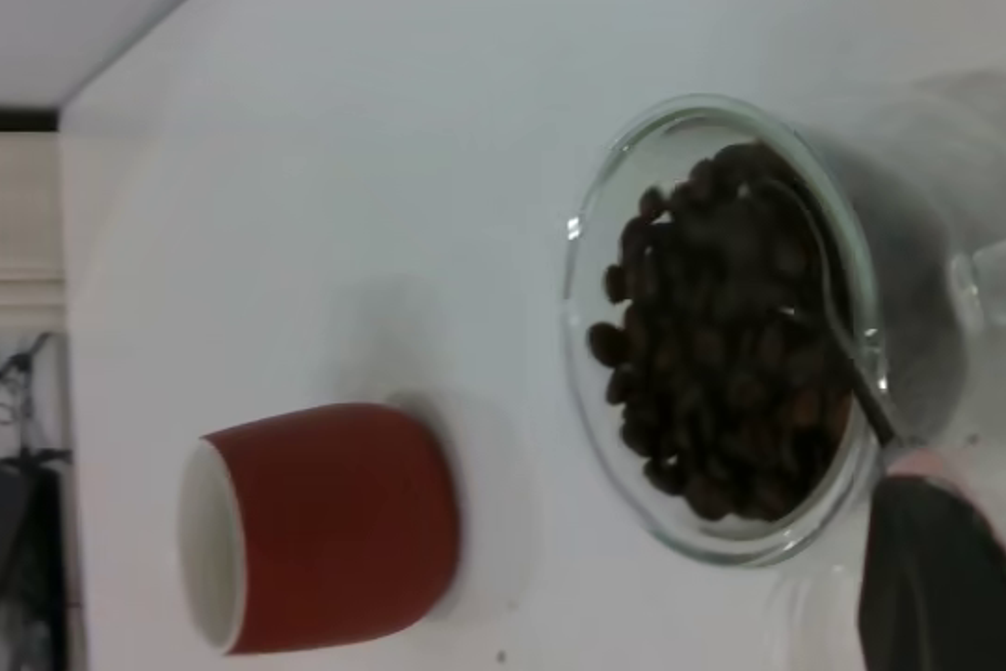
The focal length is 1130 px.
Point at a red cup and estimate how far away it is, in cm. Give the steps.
Pixel: (318, 513)
Endpoints: (181, 545), (456, 508)
Apparent size = sqrt((456 - 181)**2 + (545 - 508)**2) = 277 px
Real size ~ 10.9 cm
Distance = focal length * real size / apparent size = 1130 * 10.9 / 277 = 44.5 cm
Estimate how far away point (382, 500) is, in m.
0.422
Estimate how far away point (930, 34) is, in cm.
25.8
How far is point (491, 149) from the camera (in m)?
0.410
